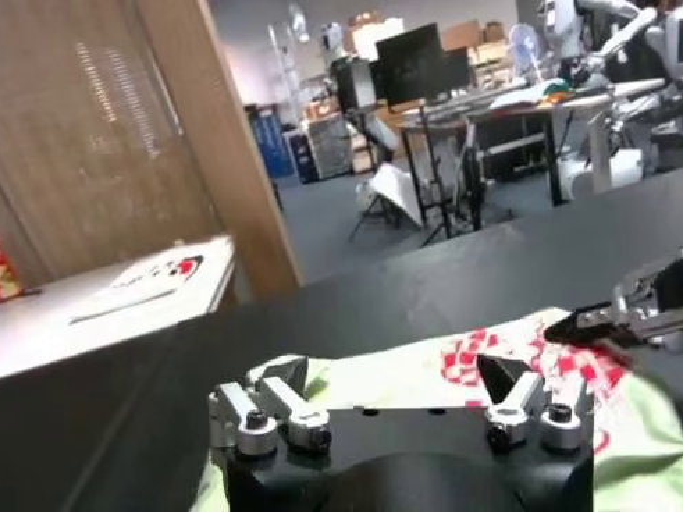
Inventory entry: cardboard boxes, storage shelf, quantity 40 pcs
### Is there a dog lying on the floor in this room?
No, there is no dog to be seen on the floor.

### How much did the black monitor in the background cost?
I can't tell the monitor's price from a photo.

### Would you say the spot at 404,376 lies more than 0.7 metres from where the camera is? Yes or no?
No.

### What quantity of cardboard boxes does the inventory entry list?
The entry lists 40 pcs of cardboard boxes.

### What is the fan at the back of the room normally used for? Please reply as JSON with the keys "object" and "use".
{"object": "fan", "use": "moving air to cool people or a room"}

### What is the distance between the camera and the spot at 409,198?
3.42 metres.

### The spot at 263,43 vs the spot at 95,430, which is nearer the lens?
The spot at 95,430.

